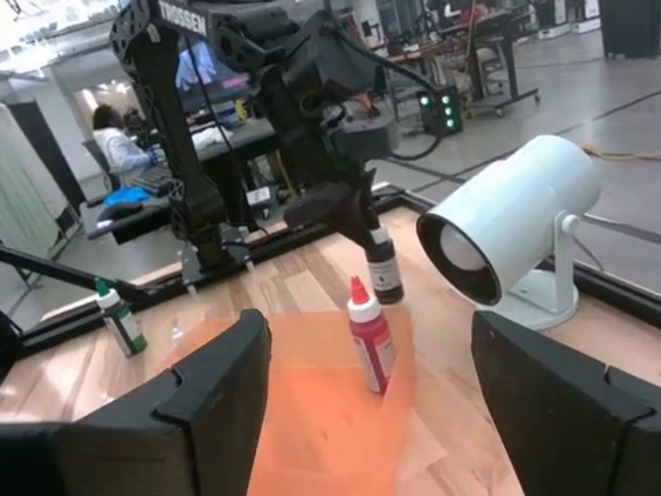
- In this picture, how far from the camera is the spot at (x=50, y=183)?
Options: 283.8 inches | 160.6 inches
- 160.6 inches
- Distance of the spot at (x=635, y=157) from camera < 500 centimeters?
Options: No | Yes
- Yes
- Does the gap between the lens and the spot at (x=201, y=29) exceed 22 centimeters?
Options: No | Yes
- Yes
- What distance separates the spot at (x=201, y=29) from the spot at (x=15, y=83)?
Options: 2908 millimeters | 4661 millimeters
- 4661 millimeters
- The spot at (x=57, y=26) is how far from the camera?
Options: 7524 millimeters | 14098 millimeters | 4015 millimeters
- 4015 millimeters
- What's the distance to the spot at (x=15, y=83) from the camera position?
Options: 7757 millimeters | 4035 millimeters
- 4035 millimeters
